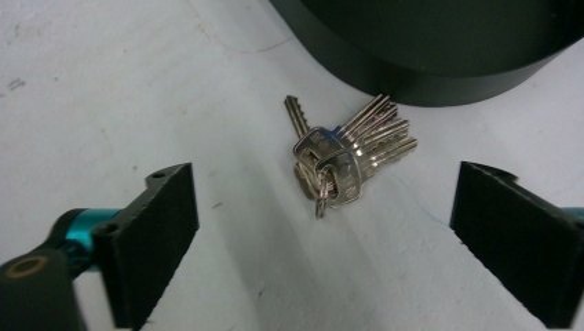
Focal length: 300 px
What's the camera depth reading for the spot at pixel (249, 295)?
12.6 centimeters

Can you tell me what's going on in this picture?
A bunch of metal keys lies on a scuffed white surface between the open jaws of a gripper, with part of a dark rounded container behind it.

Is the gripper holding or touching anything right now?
No, nothing

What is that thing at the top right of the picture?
It is a dark container with a smooth, curved rim.

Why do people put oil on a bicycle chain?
Oil reduces friction and helps keep the chain from wearing out and rusting.

